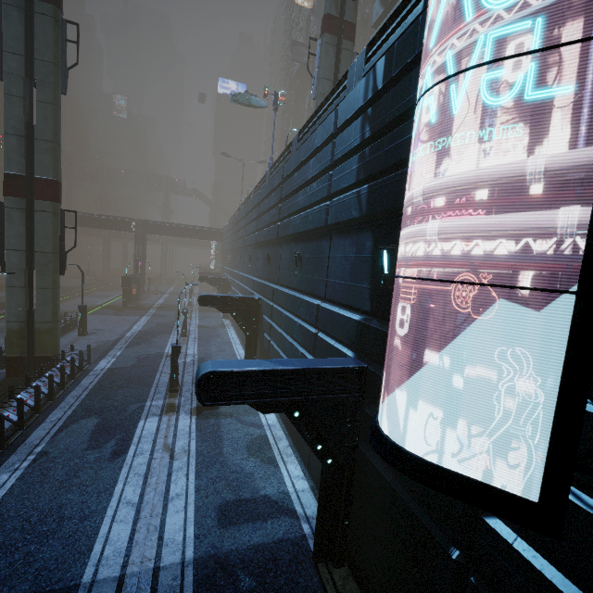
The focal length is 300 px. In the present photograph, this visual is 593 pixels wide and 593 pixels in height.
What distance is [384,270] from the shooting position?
642 centimetres

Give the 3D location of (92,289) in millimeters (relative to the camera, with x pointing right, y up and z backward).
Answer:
(-39255, 1335, -56969)

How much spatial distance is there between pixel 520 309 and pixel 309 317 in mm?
6815

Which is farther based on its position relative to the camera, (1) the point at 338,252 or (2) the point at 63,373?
(2) the point at 63,373

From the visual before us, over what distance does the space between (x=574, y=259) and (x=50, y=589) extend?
10.7 metres

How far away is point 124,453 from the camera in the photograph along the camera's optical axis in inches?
408

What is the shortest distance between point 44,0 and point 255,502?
23.0 metres

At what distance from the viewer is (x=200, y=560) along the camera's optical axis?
693 cm

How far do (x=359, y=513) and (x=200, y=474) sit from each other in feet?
17.6

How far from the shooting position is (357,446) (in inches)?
266

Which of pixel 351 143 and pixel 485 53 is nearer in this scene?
pixel 485 53

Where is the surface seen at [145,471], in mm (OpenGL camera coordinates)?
(-4930, -5684, -9648)

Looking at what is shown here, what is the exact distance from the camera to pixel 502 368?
13.0 feet

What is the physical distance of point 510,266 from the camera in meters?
3.93

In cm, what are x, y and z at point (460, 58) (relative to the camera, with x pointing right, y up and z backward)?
(255, 369, -460)

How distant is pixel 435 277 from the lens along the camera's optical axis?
16.9 ft

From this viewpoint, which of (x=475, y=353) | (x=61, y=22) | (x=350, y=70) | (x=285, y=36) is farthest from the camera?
(x=285, y=36)

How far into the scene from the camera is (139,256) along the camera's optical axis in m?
49.5

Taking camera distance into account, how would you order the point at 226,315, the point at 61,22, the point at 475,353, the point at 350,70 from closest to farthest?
the point at 475,353
the point at 350,70
the point at 61,22
the point at 226,315

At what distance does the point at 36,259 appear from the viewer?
1490cm

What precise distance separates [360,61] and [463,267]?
7472mm

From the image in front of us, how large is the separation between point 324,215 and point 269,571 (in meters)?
9.36

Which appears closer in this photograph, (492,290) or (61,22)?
(492,290)
